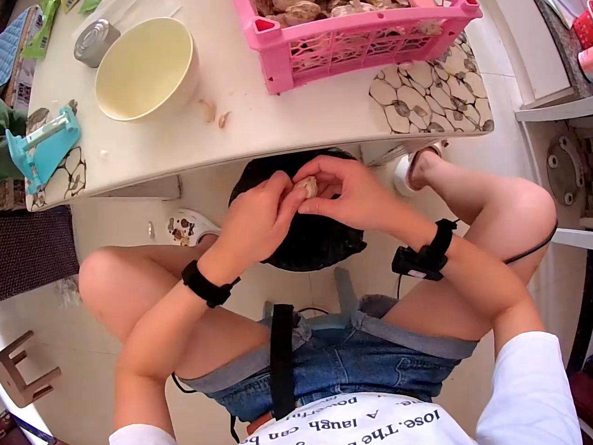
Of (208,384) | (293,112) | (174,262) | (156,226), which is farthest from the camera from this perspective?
(156,226)

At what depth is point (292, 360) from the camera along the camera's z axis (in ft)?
1.241

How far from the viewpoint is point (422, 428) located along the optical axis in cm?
17.8

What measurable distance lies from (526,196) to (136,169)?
1.695 ft

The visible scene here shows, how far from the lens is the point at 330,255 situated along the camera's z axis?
49.9 cm

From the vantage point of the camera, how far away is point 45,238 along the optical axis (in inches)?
25.36

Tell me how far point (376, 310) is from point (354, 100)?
0.375 m

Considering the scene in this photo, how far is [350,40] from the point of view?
0.741 ft

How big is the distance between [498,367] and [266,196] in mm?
307

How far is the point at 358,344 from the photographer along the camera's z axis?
41.5 cm

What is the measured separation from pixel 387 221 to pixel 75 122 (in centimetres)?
42.4

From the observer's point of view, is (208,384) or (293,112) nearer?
(293,112)

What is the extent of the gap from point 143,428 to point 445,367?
0.418m

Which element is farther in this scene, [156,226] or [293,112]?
[156,226]

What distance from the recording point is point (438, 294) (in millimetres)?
412

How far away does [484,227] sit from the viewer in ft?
1.125

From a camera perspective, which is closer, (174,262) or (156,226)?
(174,262)

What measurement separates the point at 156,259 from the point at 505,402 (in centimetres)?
46.9

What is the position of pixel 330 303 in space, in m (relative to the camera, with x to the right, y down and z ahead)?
(0.098, 0.230, 0.783)

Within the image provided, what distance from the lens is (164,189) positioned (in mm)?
743

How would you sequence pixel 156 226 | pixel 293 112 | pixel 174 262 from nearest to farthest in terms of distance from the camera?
pixel 293 112, pixel 174 262, pixel 156 226

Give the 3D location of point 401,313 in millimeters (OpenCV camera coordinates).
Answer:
(180, 156, 447)

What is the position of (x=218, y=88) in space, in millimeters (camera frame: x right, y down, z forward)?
(-87, -151, 286)
